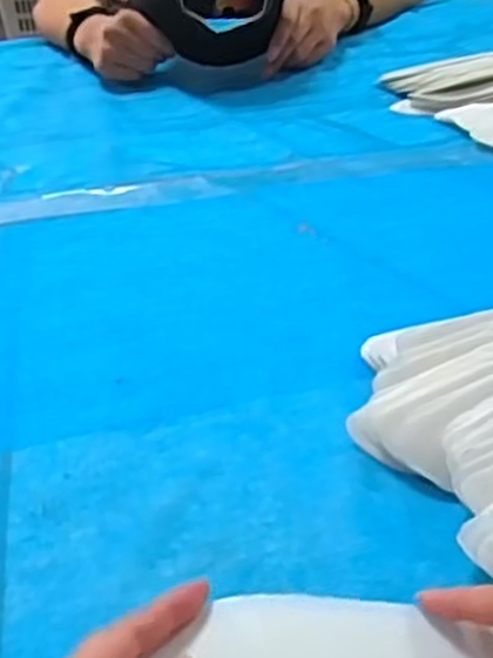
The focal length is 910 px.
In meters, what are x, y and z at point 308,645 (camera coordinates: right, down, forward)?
(0.026, 0.128, 0.384)

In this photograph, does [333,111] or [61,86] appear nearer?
[333,111]

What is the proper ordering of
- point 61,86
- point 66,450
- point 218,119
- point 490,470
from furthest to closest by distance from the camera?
point 61,86, point 218,119, point 66,450, point 490,470

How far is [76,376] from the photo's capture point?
588 millimetres

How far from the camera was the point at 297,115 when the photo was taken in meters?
0.91

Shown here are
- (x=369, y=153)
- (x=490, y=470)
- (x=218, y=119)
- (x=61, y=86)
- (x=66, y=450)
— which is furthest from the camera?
(x=61, y=86)

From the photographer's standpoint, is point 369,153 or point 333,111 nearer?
point 369,153

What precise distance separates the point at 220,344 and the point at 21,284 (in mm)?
167

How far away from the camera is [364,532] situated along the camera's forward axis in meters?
0.47

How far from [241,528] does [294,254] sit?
0.27m

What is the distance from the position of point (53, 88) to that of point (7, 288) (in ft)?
1.35

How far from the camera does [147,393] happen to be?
571 mm

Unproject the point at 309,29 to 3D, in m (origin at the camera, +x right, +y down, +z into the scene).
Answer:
(0.068, -0.329, 0.979)

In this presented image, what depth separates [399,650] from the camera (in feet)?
1.25

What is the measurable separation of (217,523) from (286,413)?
0.09m

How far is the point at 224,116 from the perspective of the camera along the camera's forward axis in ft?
3.00

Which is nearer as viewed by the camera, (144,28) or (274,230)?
(274,230)

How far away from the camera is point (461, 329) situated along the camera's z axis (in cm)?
55.9

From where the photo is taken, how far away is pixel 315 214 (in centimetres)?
73.7

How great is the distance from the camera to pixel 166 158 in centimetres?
83.8

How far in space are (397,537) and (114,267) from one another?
321 mm

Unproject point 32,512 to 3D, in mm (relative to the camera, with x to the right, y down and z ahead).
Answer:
(-112, 95, 501)

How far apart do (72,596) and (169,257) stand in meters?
0.30
